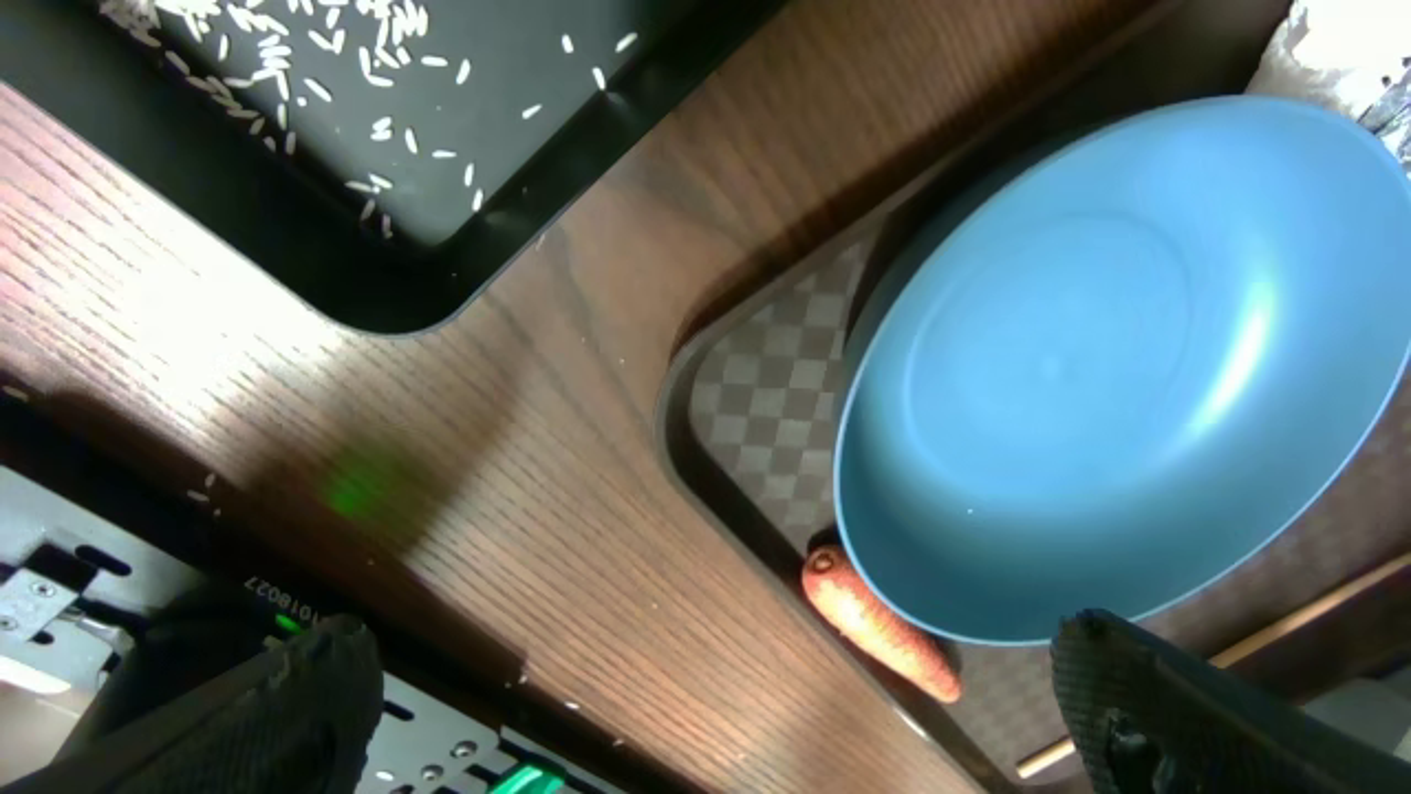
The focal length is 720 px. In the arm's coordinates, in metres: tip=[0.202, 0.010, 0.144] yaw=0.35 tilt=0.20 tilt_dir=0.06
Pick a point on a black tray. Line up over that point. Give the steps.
Black tray: at (389, 287)
Where the gripper would land: (616, 271)
Offset right in the image ≈ -0.064 m
Offset up in the image ≈ 0.005 m (measured parallel to the ground, though from here the point appears below the landing spot)
Image right, in the arm's axes = (cos(yaw), sin(yaw)) = (cos(0.35), sin(0.35)) = (0.939, 0.343)
Image up, in the arm's axes = (-sin(yaw), cos(yaw)) = (-0.343, 0.939)
Move = offset right × image right + offset up × image up = -0.064 × (0.939, 0.343) + 0.005 × (-0.343, 0.939) = (-0.062, -0.017) m
Target = tip + move = (0.202, 0.010) + (-0.062, -0.017) = (0.140, -0.007) m
Distance to move = √((-0.062)² + (-0.017)²) = 0.064 m
Lined up already (within 0.02 m)? 0.064 ≥ 0.02, so no
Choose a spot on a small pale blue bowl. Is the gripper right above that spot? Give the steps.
Small pale blue bowl: at (1134, 360)
Where the gripper would land: (616, 271)
Offset right in the image ≈ 0.194 m
Offset up in the image ≈ -0.043 m
Image right, in the arm's axes = (cos(yaw), sin(yaw)) = (cos(0.35), sin(0.35)) = (0.939, 0.343)
Image up, in the arm's axes = (-sin(yaw), cos(yaw)) = (-0.343, 0.939)
Move = offset right × image right + offset up × image up = 0.194 × (0.939, 0.343) + (-0.043) × (-0.343, 0.939) = (0.197, 0.026) m
Target = tip + move = (0.202, 0.010) + (0.197, 0.026) = (0.399, 0.036) m
Distance to move = √(0.197² + 0.026²) = 0.199 m
Lined up (within 0.02 m)? 0.199 ≥ 0.02, so no
